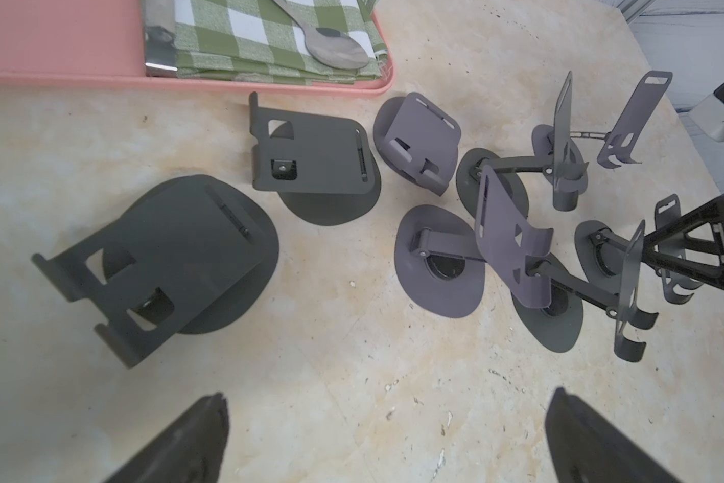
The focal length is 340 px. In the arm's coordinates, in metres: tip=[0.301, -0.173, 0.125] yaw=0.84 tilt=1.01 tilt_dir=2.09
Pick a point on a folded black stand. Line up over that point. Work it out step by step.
Folded black stand: at (174, 253)
Going straight down, the gripper lands at: (286, 402)
Offset right in the image ≈ -0.068 m
Offset up in the image ≈ 0.064 m
Image right, in the arm's axes = (cos(yaw), sin(yaw)) = (cos(0.84), sin(0.84)) = (0.667, 0.745)
Image up, in the arm's axes = (-sin(yaw), cos(yaw)) = (-0.745, 0.667)
Move = offset right * image right + offset up * image up = -0.068 * (0.667, 0.745) + 0.064 * (-0.745, 0.667) = (-0.093, -0.008) m
Target = tip + move = (0.301, -0.173) + (-0.093, -0.008) = (0.208, -0.181) m
Distance to move = sqrt((-0.093)^2 + (-0.008)^2) = 0.093 m
Lined up to begin with (within 0.02 m)? 0.093 >= 0.02, so no
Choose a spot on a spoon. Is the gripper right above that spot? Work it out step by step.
Spoon: at (332, 45)
Going straight down, the gripper lands at: (286, 402)
Offset right in the image ≈ 0.004 m
Offset up in the image ≈ 0.236 m
Image right, in the arm's axes = (cos(yaw), sin(yaw)) = (cos(0.84), sin(0.84)) = (0.667, 0.745)
Image up, in the arm's axes = (-sin(yaw), cos(yaw)) = (-0.745, 0.667)
Move = offset right * image right + offset up * image up = 0.004 * (0.667, 0.745) + 0.236 * (-0.745, 0.667) = (-0.173, 0.160) m
Target = tip + move = (0.301, -0.173) + (-0.173, 0.160) = (0.128, -0.013) m
Distance to move = sqrt((-0.173)^2 + 0.160^2) = 0.236 m
Lined up (within 0.02 m)? 0.236 >= 0.02, so no
